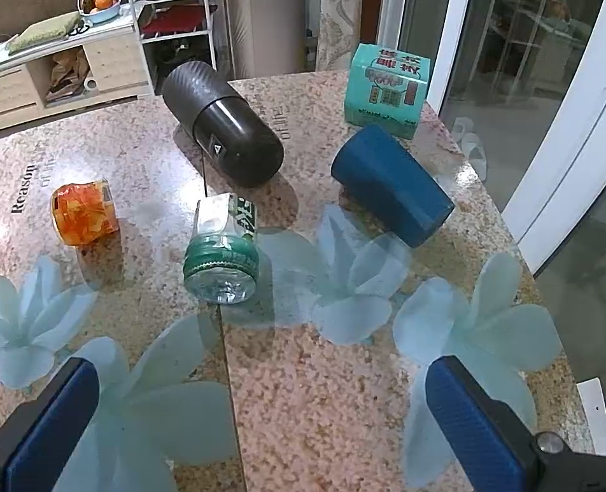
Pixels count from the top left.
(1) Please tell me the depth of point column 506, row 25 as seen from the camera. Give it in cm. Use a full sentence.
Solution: Along the camera's viewing axis, point column 506, row 25 is 156.6 cm out.
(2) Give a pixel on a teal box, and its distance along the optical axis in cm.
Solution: column 386, row 83, 41.7 cm
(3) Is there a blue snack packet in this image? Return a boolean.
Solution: false
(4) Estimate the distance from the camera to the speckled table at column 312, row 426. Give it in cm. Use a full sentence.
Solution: Relative to the camera, the speckled table at column 312, row 426 sits at a depth of 29.3 cm.
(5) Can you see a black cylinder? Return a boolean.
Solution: true
